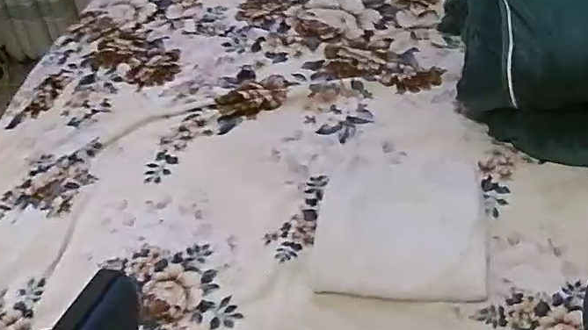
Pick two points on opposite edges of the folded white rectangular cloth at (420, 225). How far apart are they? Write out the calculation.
Actual size ≈ 23.7 cm
Opposite edges: (319, 216), (485, 231)
Size in the image = √((485 − 319)² + (231 − 216)²) = 167 px
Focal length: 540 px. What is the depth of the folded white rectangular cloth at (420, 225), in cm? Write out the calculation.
Distance = focal length × actual size ÷ size in the image = 540 × 23.7 ÷ 167 = 76.6 cm
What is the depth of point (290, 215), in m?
0.838
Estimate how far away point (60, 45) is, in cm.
123.0
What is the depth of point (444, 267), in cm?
70.7
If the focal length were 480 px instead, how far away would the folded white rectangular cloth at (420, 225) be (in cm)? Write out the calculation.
Distance = focal length × actual size ÷ size in the image = 480 × 23.7 ÷ 167 = 68.1 cm
